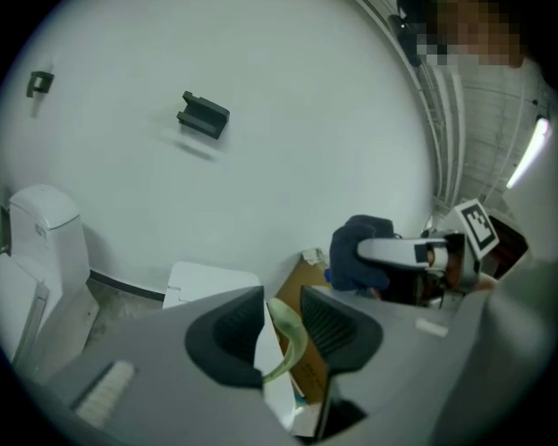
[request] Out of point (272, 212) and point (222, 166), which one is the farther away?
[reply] point (272, 212)
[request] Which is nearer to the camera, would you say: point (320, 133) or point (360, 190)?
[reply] point (320, 133)
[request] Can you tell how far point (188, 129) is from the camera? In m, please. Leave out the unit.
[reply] 0.399
